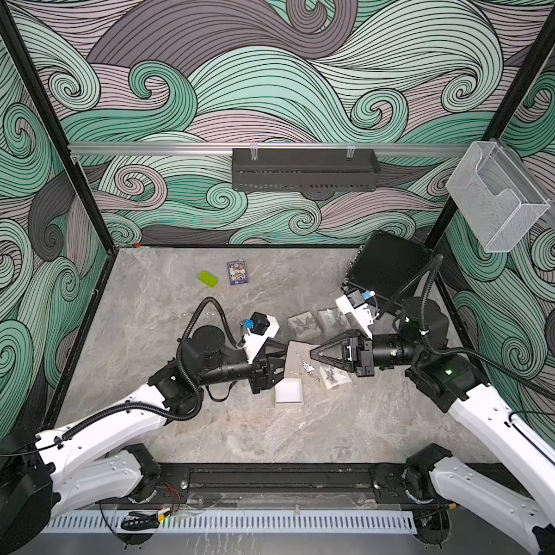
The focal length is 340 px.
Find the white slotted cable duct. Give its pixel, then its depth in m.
(387, 521), 0.713 m
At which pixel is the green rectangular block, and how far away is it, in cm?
(205, 276), 112.0 cm
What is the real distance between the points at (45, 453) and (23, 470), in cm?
7.0
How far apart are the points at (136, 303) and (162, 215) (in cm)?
31.5
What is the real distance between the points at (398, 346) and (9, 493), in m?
0.61
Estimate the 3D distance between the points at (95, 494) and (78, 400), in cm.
39.4
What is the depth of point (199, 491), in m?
0.75
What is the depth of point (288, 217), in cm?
119.7
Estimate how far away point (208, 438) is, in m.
0.82
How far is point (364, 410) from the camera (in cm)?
86.3
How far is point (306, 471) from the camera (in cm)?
77.8
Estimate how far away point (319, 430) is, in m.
0.83
